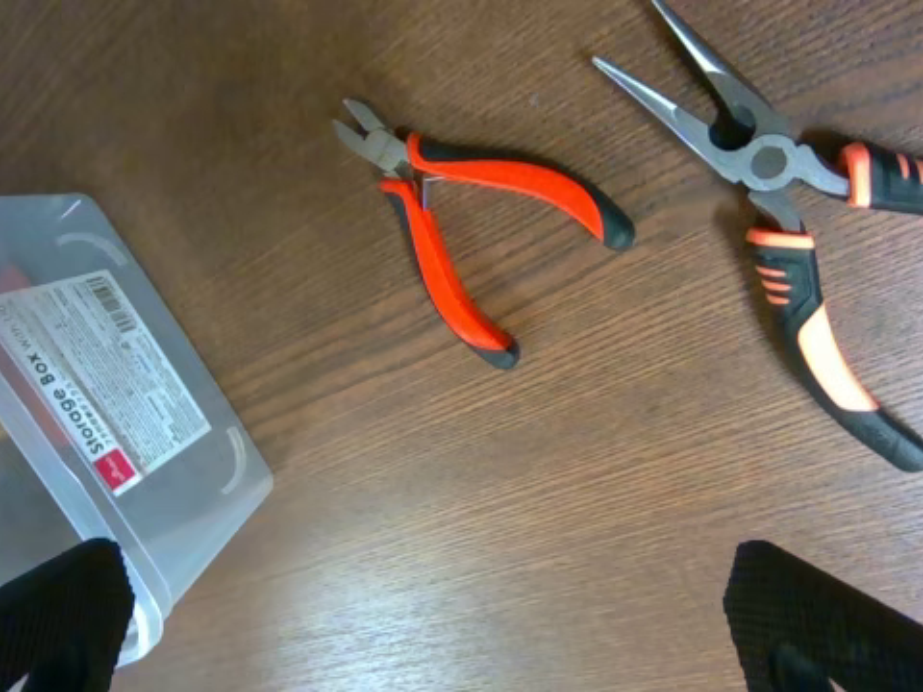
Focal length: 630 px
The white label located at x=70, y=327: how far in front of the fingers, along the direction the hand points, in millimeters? Approx. 146mm.
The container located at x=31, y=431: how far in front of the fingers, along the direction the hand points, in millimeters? Approx. 103mm.
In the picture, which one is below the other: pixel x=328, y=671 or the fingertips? In the picture, pixel x=328, y=671 is below the fingertips.
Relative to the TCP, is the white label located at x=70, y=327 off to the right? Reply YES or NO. NO.
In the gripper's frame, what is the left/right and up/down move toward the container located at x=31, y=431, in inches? The in-plane displacement from the gripper axis to the container located at x=31, y=431 amounts to 5.2in to the left and 1.6in down.
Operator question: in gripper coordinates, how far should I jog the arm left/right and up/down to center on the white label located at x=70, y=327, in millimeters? The gripper should go 137mm to the left and 22mm down.
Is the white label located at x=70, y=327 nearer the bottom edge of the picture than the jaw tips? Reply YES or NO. NO.
